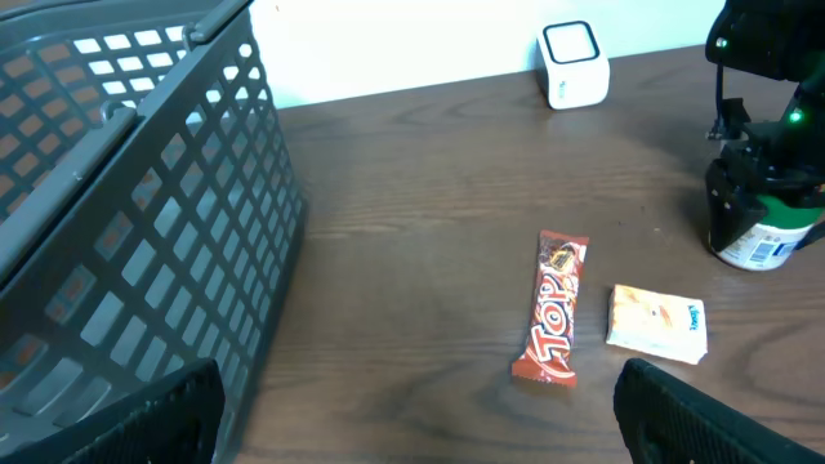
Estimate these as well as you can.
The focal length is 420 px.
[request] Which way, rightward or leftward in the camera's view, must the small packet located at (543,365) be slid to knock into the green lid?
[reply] rightward
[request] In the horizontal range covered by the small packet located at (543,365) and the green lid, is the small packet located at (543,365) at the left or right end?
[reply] left
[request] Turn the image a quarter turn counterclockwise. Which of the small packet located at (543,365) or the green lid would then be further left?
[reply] the green lid
